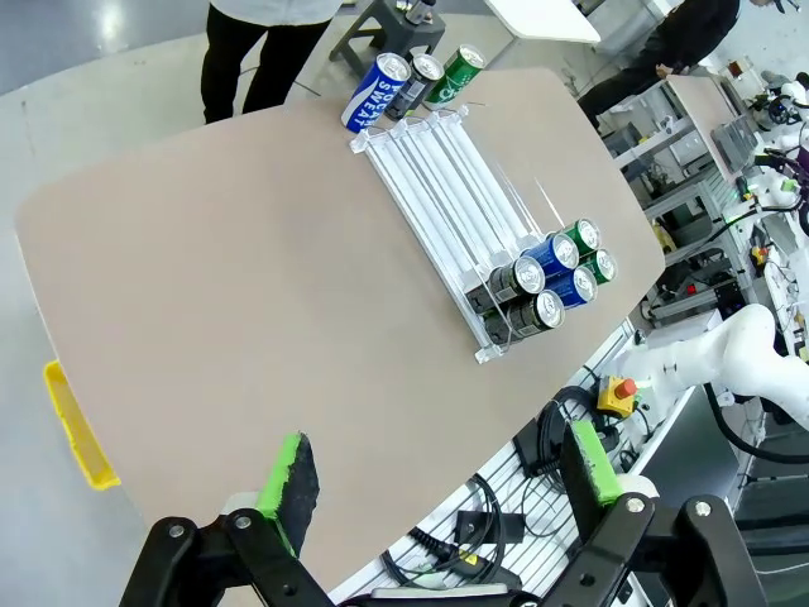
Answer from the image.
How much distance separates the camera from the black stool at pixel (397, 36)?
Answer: Approximately 63.8 in
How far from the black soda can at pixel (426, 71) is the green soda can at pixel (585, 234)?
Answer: Approximately 13.2 in
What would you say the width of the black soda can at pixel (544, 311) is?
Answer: Approximately 1.9 in
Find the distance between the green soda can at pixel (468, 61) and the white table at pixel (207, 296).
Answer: Approximately 20.5 in
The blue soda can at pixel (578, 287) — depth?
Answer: Approximately 23.4 in
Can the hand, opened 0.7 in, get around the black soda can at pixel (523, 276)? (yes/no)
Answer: No
